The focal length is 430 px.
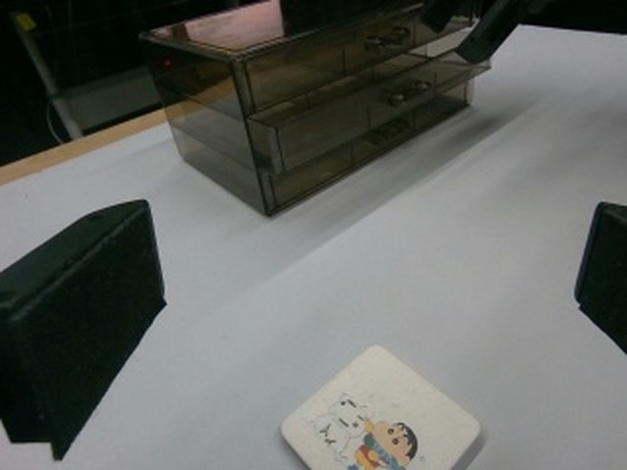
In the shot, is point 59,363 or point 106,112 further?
point 106,112

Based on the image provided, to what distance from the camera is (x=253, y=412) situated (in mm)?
180

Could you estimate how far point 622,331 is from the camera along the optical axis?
7.8 cm

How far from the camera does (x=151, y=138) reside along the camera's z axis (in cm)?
42.9

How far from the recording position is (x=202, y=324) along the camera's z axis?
0.736 ft

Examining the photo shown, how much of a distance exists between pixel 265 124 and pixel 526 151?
0.667ft

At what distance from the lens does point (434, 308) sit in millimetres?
211

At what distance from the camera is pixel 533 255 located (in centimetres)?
23.1

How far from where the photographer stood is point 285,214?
11.58 inches

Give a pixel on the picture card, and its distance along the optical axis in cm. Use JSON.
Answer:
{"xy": [379, 422], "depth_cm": 16.4}

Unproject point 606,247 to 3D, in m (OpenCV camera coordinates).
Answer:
(0.057, 0.002, 0.079)

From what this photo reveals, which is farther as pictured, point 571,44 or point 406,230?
point 571,44

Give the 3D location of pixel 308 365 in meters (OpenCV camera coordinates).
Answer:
(-0.002, 0.060, 0.195)

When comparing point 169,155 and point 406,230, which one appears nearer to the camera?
point 406,230

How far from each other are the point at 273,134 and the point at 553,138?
0.23 m

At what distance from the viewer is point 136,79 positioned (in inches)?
71.89

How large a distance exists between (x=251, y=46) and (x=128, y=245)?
19.5 cm

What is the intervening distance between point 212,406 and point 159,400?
0.083ft
